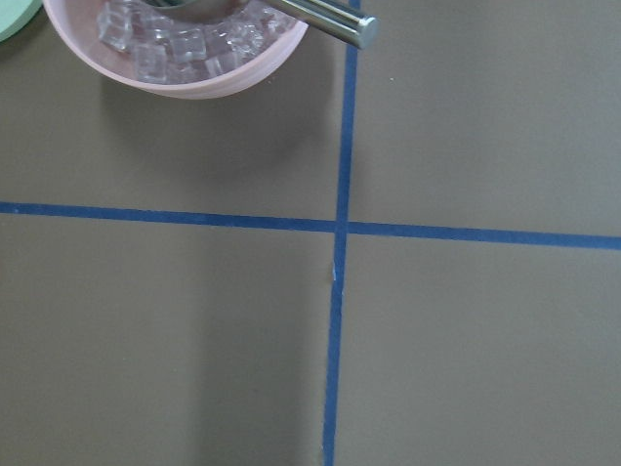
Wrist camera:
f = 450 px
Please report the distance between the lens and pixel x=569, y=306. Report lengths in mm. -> 355 mm
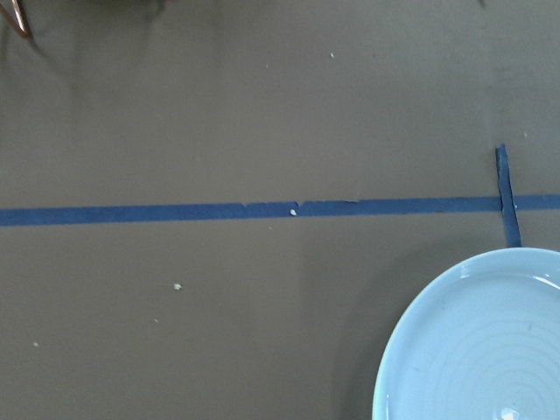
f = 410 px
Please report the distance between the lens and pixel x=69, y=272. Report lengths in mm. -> 220 mm
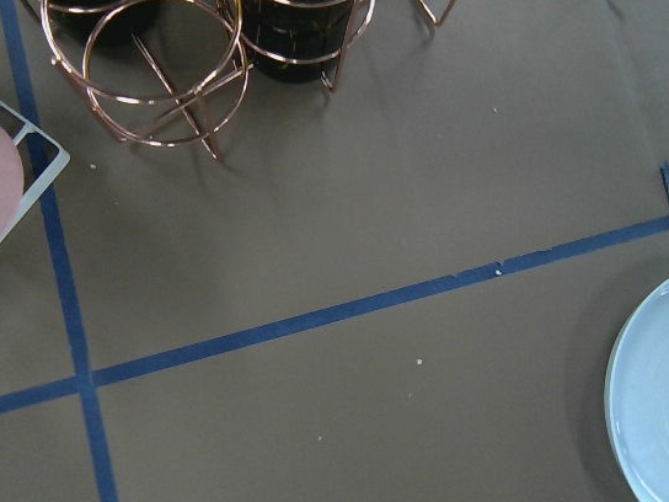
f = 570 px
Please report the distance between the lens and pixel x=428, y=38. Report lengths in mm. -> 389 mm
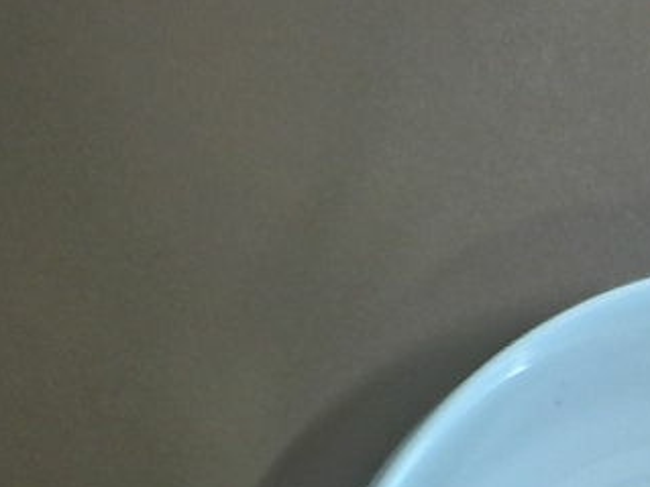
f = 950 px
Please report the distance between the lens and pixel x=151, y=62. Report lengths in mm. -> 164 mm
